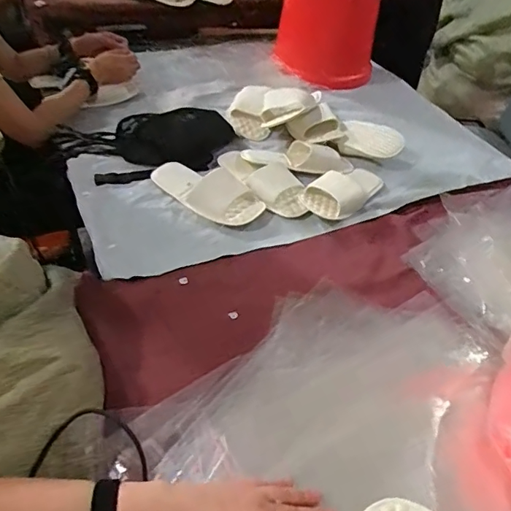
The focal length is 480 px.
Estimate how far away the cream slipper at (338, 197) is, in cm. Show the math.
Edge pixels: (311, 213), (371, 172)
Real size parallel to the image plane ≈ 14.5 cm
Size in pixels = √((371 − 311)² + (213 − 172)²) = 73 px
Depth = focal length × real size ÷ size in pixels = 480 × 14.5 ÷ 73 = 95.3 cm
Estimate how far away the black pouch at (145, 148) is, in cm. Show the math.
Edge pixels: (63, 160), (235, 132)
Real size parallel to the image plane ≈ 36.5 cm
Size in pixels = √((235 − 63)² + (160 − 132)²) = 174 px
Depth = focal length × real size ÷ size in pixels = 480 × 36.5 ÷ 174 = 100.7 cm
